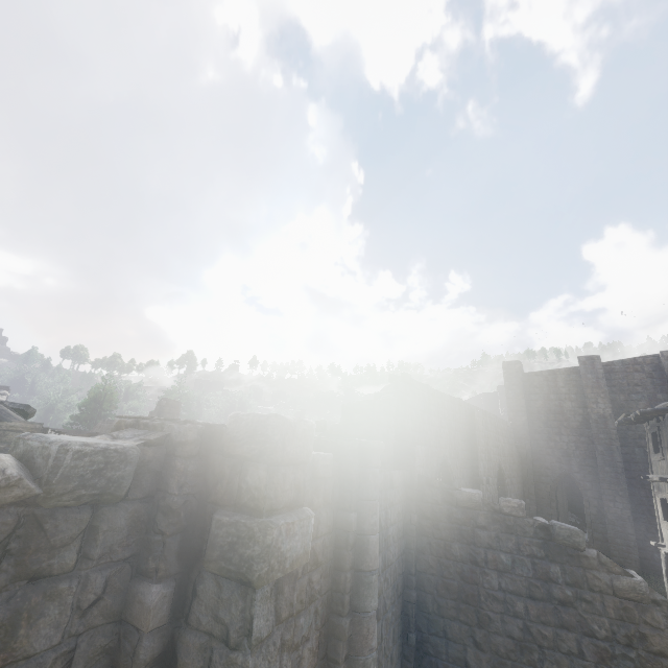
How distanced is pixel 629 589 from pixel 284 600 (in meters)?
9.72

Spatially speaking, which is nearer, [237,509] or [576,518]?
[237,509]

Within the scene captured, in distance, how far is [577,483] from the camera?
869 inches

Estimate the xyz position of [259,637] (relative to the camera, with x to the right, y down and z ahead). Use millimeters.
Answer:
(-609, 2473, 2725)

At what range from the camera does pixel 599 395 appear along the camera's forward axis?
22.5 meters

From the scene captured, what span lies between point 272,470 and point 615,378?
27.5 meters

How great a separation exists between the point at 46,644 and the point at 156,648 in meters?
0.82

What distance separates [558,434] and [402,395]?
18102 millimetres

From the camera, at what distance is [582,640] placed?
809 centimetres

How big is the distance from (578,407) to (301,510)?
87.3 feet

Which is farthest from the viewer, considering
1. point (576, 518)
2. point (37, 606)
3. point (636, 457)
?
point (576, 518)

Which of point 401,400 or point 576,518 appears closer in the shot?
point 401,400

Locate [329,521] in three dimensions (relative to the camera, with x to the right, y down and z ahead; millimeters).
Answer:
(-88, 3499, 6238)

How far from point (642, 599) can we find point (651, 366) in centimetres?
1948

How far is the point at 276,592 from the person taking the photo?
3037 mm

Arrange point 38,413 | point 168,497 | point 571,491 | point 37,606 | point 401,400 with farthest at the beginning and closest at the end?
point 38,413, point 571,491, point 401,400, point 168,497, point 37,606

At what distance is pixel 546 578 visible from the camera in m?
8.76

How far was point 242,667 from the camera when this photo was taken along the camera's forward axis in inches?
102

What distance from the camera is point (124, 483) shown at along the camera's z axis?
2.86 meters

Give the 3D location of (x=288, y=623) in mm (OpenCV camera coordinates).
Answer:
(-427, 2722, 3139)

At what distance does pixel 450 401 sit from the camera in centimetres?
1570

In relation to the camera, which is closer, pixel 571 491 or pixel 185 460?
pixel 185 460

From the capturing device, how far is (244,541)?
288cm
